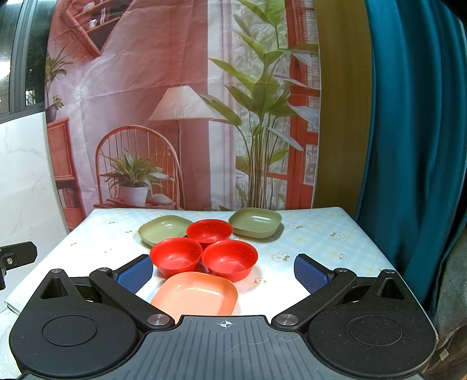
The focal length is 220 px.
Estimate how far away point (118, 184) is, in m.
0.871
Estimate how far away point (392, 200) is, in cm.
48.2
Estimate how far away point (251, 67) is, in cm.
63.3
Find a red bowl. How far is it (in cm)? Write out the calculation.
Location: (231, 260)
Edges: (206, 248), (252, 267)
Apparent size = sqrt((252 - 206)^2 + (267 - 248)^2) = 50 px
Actual size: about 10.9 cm
Distance = focal length * actual size / apparent size = 220 * 10.9 / 50 = 48.0 cm
